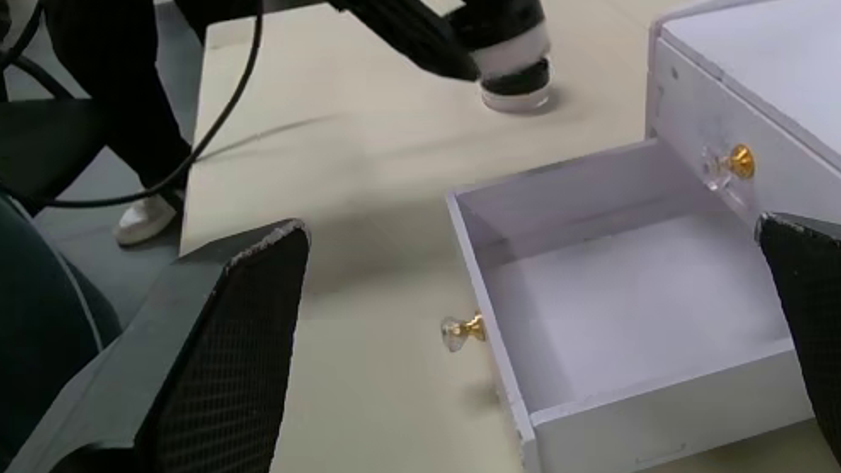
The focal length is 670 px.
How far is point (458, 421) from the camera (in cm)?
28.6
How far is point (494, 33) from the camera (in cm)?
34.4
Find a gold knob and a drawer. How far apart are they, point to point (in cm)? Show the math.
Gold knob: at (458, 332), depth ~ 28.6 cm
Drawer: at (639, 341), depth ~ 30.2 cm
Offset across the image ~ 8.1 cm
Depth offset = 30.2 - 28.6 = 1.6 cm
Straight-line distance = sqrt(offset across the image**2 + depth offset**2) = sqrt(8.1**2 + 1.6**2) = 8.3 cm
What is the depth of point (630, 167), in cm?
34.2
